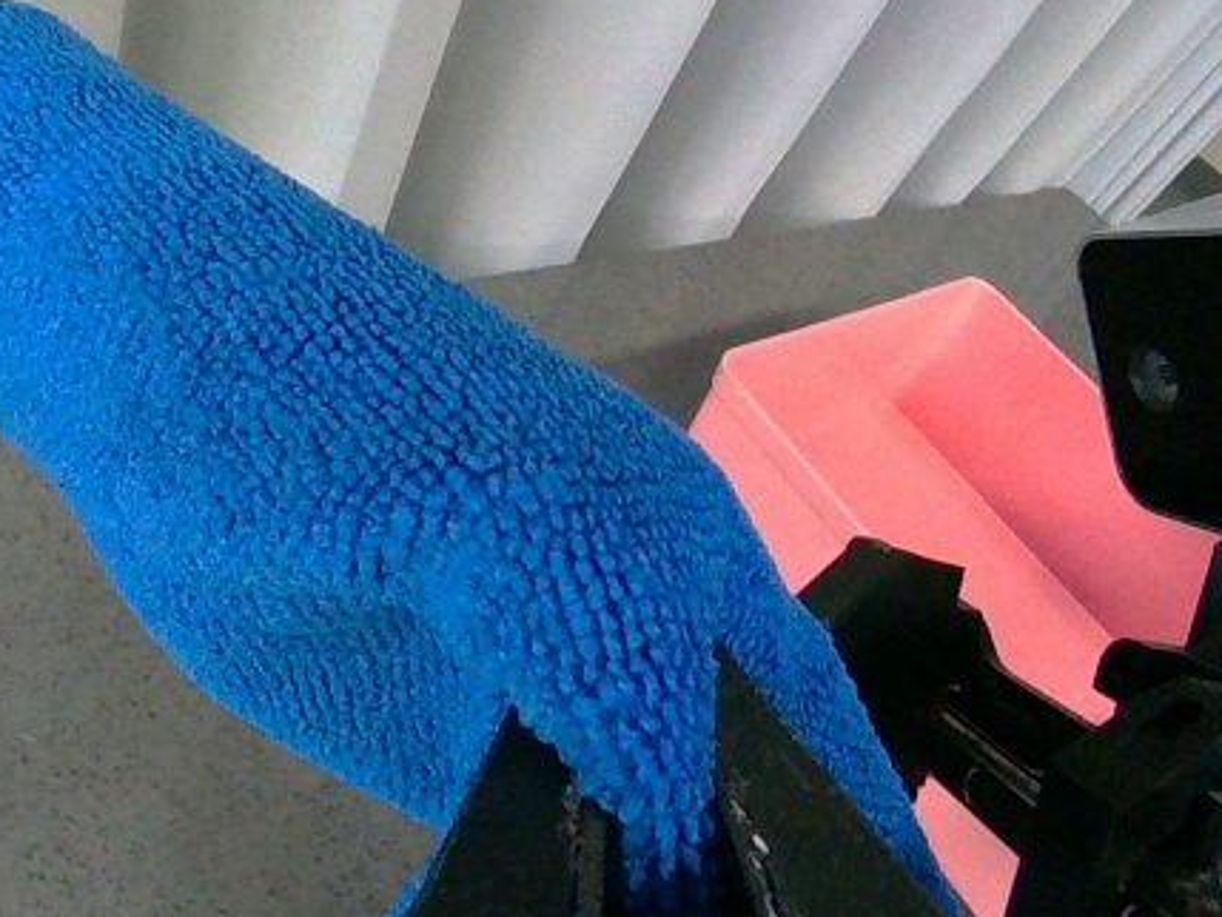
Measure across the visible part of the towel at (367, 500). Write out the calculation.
True size ≈ 5.0 cm
Opposite edges: (195, 682), (529, 331)
Size in pixels = √((529 − 195)² + (682 − 331)²) = 485 px
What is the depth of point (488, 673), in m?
0.084
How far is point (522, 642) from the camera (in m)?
0.082
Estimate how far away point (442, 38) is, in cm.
50.2
